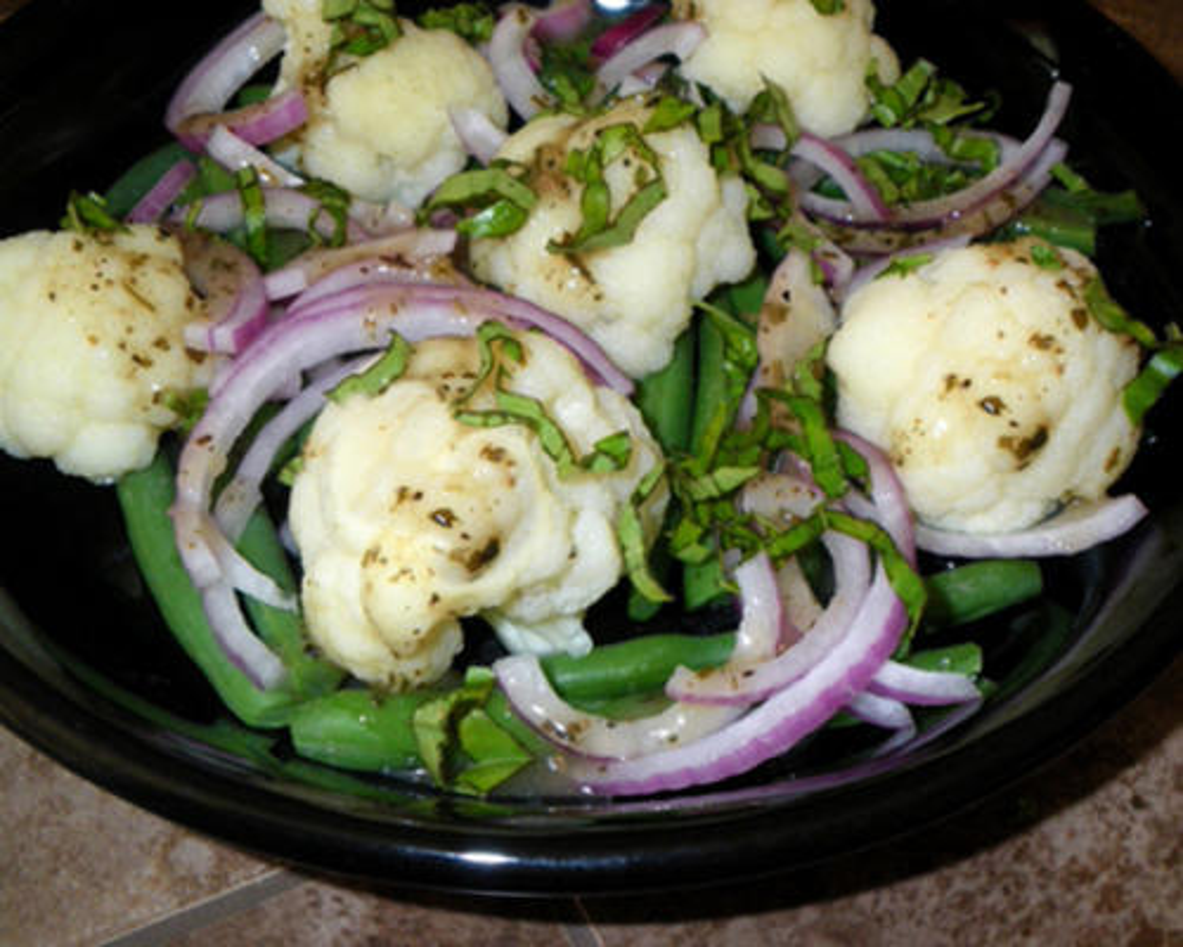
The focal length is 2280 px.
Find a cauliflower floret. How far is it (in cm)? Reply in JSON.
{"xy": [457, 514], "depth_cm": 29.3}
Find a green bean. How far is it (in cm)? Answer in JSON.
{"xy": [188, 602], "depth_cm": 31.2}
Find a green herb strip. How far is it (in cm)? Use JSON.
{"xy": [602, 195], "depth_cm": 32.4}
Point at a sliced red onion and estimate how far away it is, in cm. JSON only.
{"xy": [296, 358], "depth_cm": 32.0}
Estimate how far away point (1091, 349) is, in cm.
31.8
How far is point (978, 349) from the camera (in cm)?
31.9
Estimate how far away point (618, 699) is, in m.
0.31
